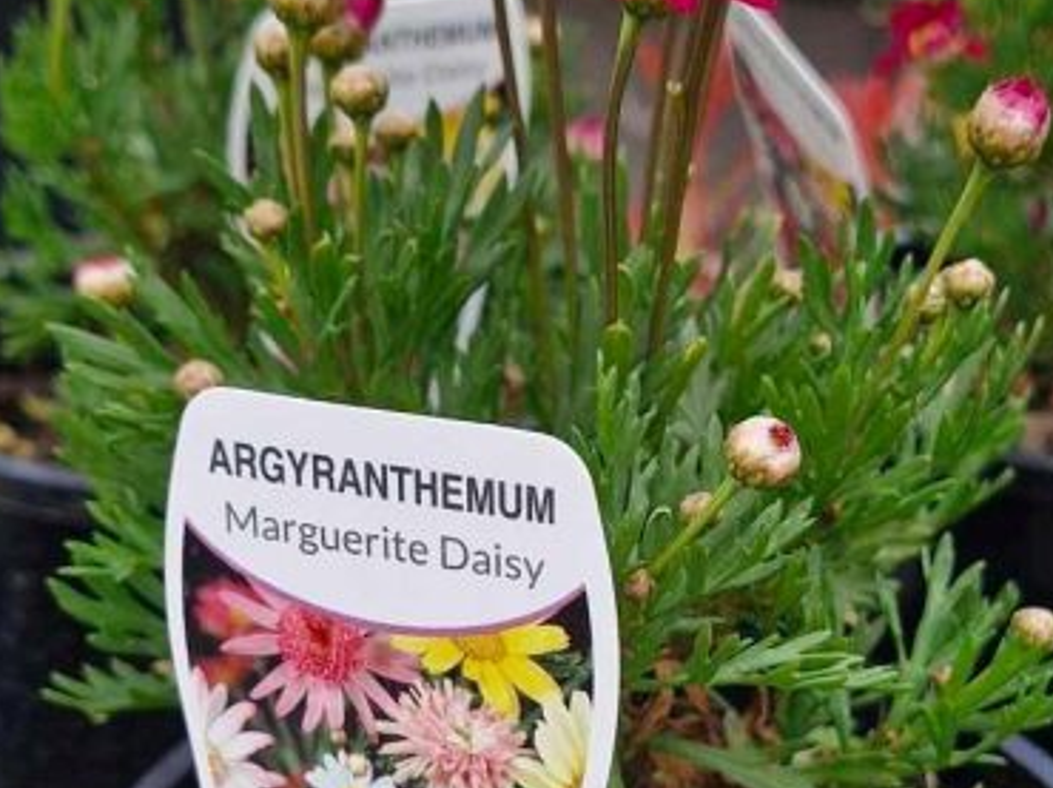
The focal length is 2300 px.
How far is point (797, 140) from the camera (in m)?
0.327
